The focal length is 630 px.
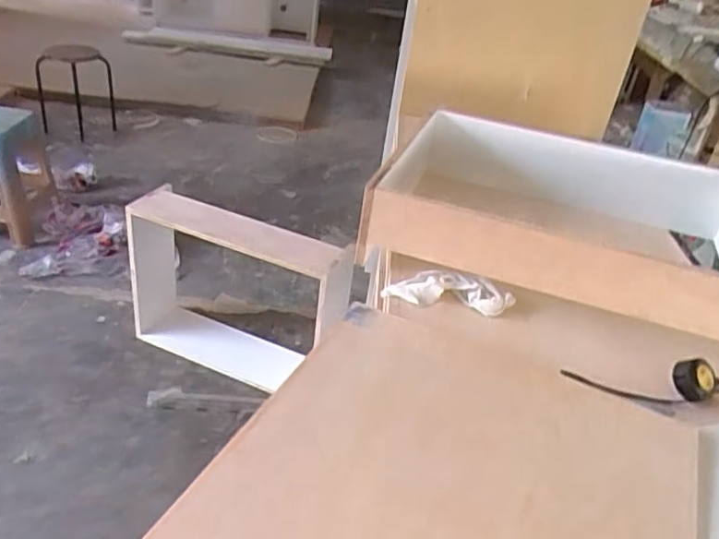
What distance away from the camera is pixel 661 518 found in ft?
2.306

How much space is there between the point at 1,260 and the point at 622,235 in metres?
2.203

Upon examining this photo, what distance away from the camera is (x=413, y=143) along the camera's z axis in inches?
45.90

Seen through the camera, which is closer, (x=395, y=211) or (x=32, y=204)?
(x=395, y=211)

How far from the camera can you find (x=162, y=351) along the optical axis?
2035 mm

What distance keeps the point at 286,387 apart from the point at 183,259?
180.3cm

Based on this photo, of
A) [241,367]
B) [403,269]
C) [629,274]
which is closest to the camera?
[629,274]

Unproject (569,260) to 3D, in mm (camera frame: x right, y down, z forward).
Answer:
(320, -13, 968)

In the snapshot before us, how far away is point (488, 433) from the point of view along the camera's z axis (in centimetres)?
76.9

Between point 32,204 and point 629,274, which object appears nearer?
point 629,274

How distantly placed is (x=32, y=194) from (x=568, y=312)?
2.333m

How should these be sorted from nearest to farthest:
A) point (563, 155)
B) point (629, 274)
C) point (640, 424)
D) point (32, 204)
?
point (640, 424), point (629, 274), point (563, 155), point (32, 204)

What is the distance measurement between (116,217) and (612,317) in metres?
1.989

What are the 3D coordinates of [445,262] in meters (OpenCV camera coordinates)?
(0.141, -0.011, 1.040)

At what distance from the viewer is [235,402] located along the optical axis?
6.112ft

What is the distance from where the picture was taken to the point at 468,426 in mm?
770

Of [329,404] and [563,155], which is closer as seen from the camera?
[329,404]

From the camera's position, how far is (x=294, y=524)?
63.0 cm

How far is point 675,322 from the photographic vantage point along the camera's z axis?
37.44 inches

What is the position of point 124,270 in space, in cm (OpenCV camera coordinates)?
(-88.5, 0.5, 234.3)

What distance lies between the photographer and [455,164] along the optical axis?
1407 mm

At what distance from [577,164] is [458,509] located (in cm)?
87.0

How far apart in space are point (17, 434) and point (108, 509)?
0.413 meters
